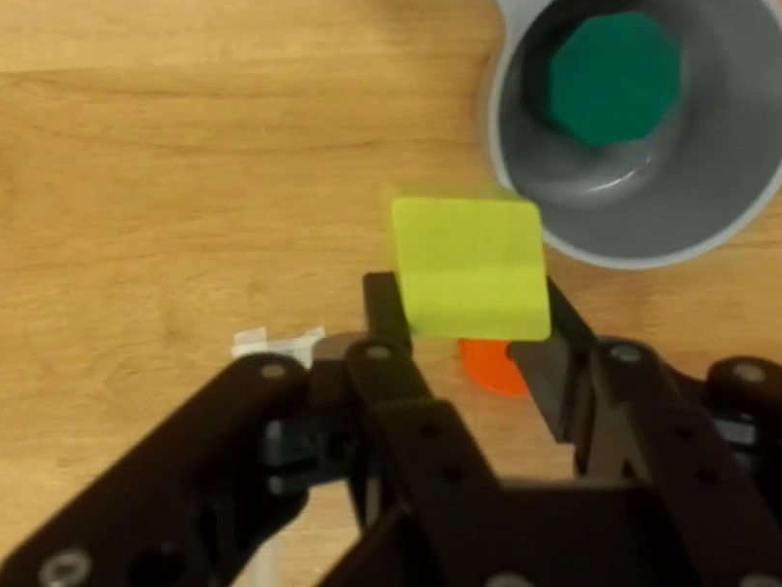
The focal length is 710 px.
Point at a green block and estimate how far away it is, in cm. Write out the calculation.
Location: (469, 254)
Edges: (396, 269), (544, 266)
Apparent size = sqrt((544 - 396)^2 + (269 - 266)^2) = 148 px
Real size ≈ 3.0 cm
Distance from the camera = focal length * real size / apparent size = 710 * 3.0 / 148 = 14.4 cm
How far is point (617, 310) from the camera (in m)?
0.270
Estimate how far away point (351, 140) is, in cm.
25.8
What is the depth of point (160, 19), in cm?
25.0
